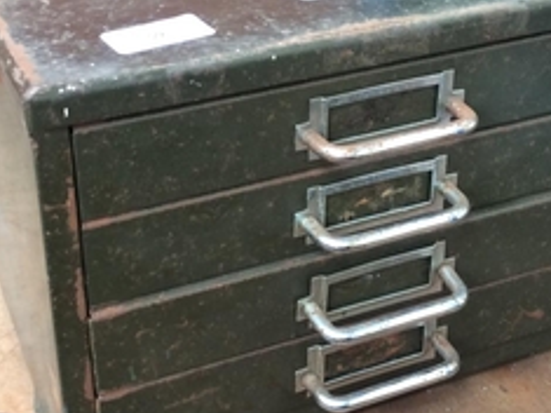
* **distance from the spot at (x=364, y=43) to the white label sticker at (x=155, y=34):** 97 millimeters
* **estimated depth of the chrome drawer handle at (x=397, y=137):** 699 millimeters
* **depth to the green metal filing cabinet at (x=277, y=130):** 685 millimeters
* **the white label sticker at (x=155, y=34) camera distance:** 683 millimeters
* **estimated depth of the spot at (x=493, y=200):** 765 millimeters
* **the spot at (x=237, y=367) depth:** 742 millimeters
